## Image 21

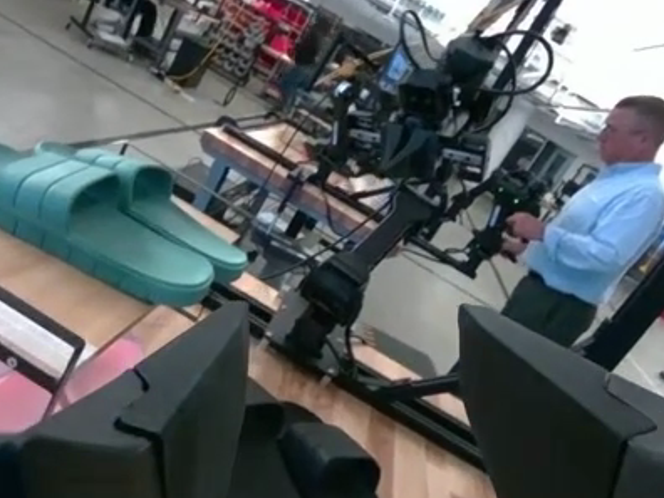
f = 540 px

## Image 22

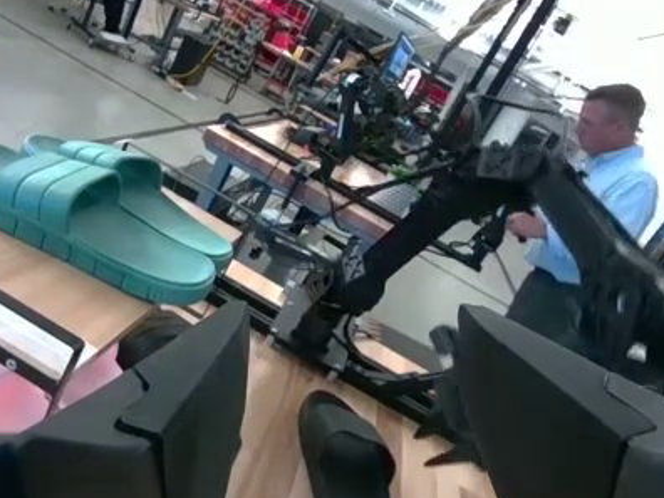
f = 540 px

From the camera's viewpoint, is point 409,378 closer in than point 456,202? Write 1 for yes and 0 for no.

0

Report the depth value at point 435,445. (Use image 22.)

~80.8 centimeters

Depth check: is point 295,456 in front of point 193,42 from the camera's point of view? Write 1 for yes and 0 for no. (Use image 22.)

1

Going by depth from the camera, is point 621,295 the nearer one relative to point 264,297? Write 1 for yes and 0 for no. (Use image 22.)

1

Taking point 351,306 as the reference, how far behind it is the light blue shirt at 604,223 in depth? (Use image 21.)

~93.7 centimeters

